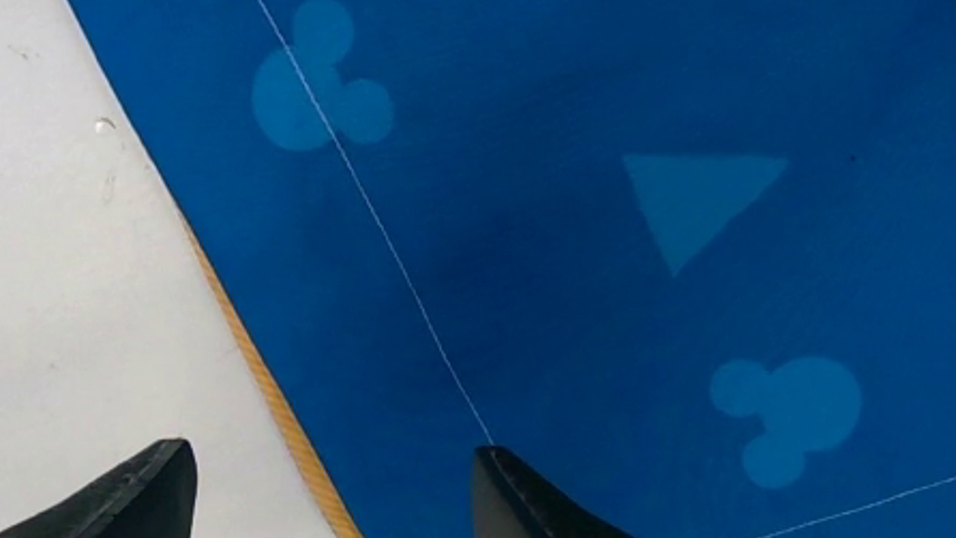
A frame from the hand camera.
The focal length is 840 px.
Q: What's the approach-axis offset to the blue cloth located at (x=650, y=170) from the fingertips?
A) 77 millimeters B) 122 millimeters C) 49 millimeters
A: A
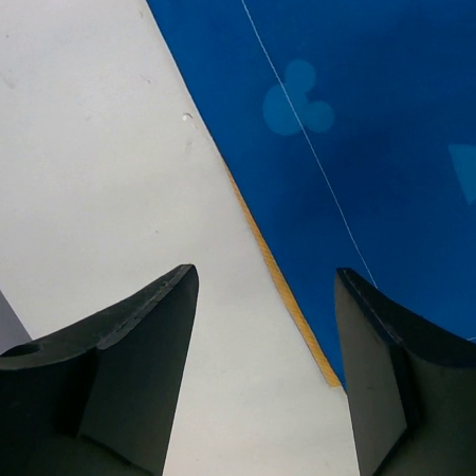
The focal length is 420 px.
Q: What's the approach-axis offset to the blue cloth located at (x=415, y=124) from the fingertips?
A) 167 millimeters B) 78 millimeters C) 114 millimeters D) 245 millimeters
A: B
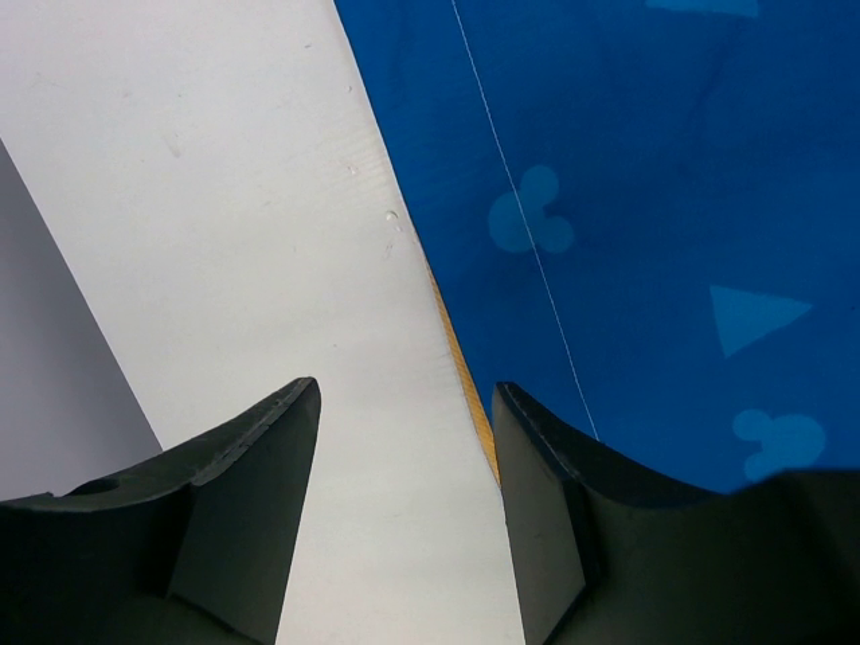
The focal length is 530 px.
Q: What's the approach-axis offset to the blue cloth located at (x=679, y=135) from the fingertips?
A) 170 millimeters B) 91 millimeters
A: B
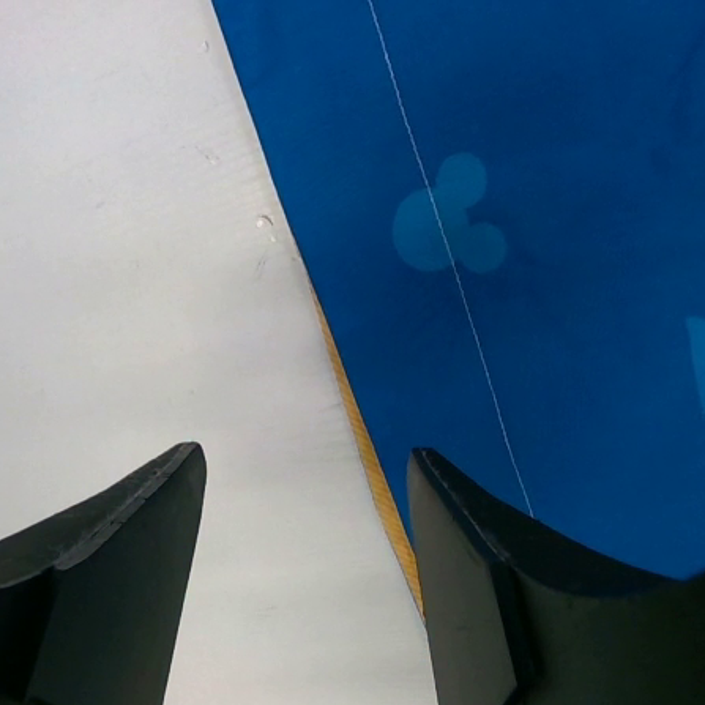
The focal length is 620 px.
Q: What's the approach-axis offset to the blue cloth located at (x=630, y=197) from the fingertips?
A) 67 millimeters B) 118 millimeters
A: A
